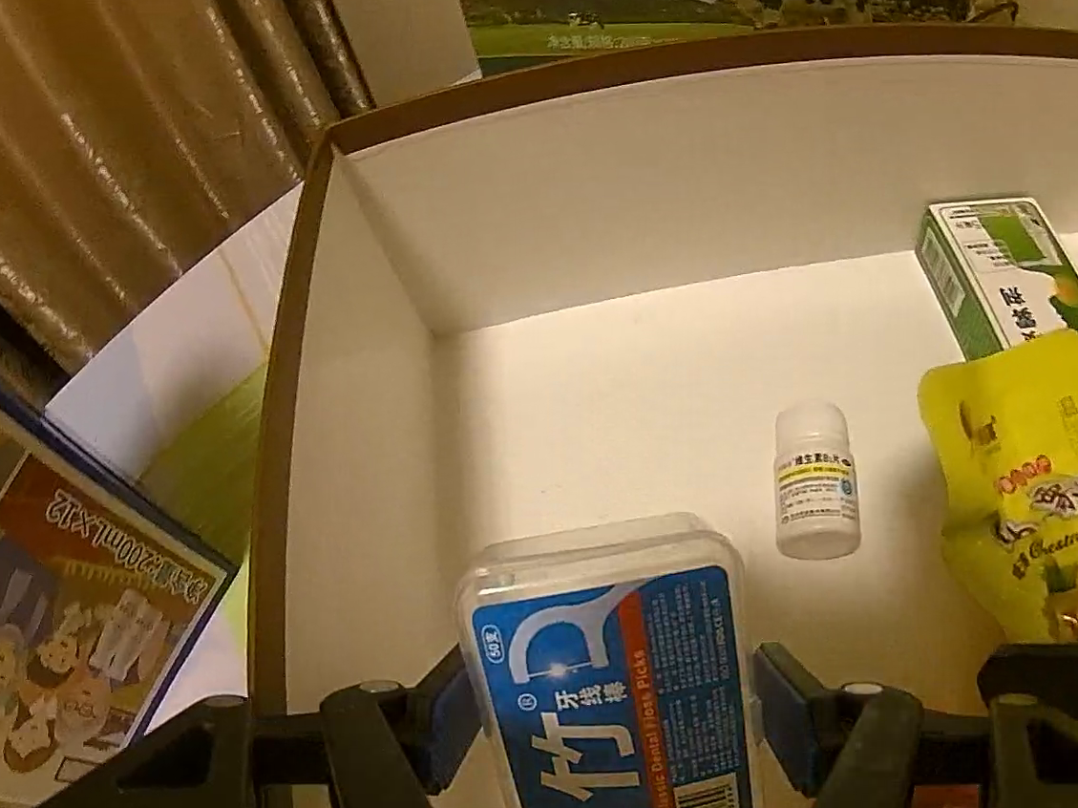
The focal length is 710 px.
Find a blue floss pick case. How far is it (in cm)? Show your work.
Pixel: (608, 670)
Opposite edges: (479, 698), (746, 679)
Size in pixels = √((746 - 479)² + (698 - 679)²) = 268 px
True size ≈ 5.1 cm
Distance = focal length × true size / size in pixels = 710 × 5.1 / 268 = 13.5 cm
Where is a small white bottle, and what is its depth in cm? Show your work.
Pixel: (815, 484)
Opposite edges: (814, 401), (819, 560)
Size in pixels = √((819 - 814)² + (560 - 401)²) = 159 px
True size ≈ 5.4 cm
Distance = focal length × true size / size in pixels = 710 × 5.4 / 159 = 24.1 cm
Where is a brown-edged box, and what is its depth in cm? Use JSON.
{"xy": [642, 241], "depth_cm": 26.6}
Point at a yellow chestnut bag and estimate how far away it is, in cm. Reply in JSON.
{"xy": [1057, 489], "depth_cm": 14.3}
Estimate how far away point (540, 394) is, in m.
0.28
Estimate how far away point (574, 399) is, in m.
0.28
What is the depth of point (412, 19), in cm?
76.8
